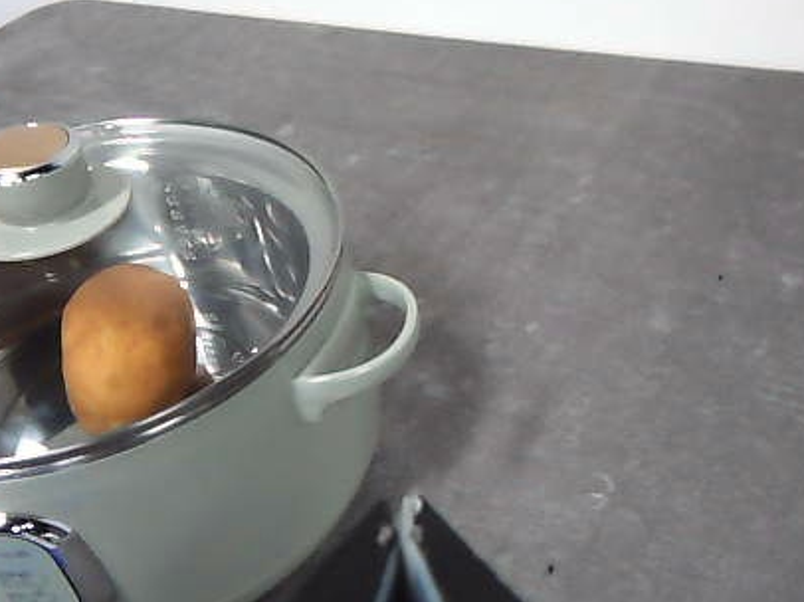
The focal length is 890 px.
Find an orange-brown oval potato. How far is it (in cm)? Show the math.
Location: (129, 333)
Edge pixels: (62, 349), (195, 349)
Span in the image = 195 − 62 = 133 px
Actual span ≈ 5.8 cm
Depth = focal length × actual span / span in the image = 890 × 5.8 / 133 = 38.8 cm
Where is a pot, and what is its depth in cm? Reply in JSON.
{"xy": [4, 525], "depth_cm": 31.2}
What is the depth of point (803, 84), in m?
0.713
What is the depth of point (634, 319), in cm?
52.7
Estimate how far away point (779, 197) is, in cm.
60.1
